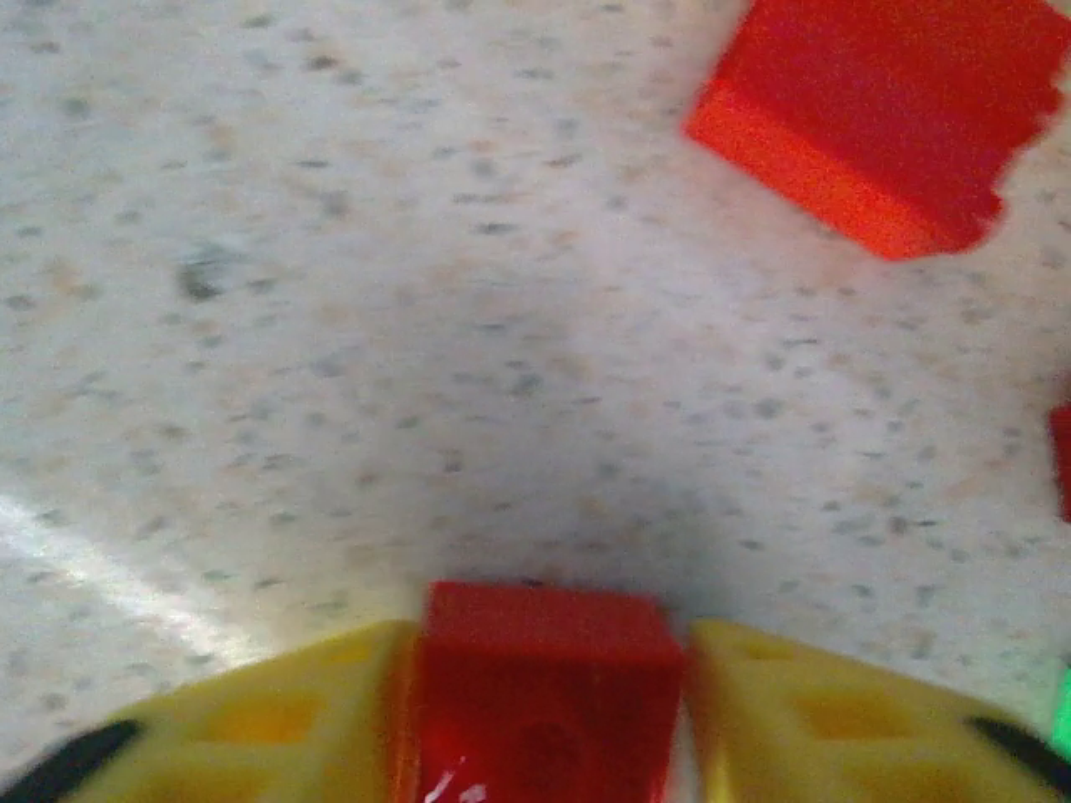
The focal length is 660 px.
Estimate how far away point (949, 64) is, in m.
0.080
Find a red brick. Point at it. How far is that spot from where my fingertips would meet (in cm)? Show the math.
Where the fingertips would meet: at (547, 651), depth ≈ 9.3 cm
Red brick: at (546, 701), depth ≈ 7.4 cm
Forward = object depth - fingertip depth = 7.4 - 9.3 = -1.9 cm
Right of the fingertips ≈ 0.0 cm
Down from the fingertips ≈ -0.1 cm
Straight-line distance = √(forward² + right² + down²) = √((-1.9)² + 0.0² + (-0.1)²) = 1.9 cm
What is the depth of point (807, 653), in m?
0.077
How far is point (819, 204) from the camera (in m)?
0.092
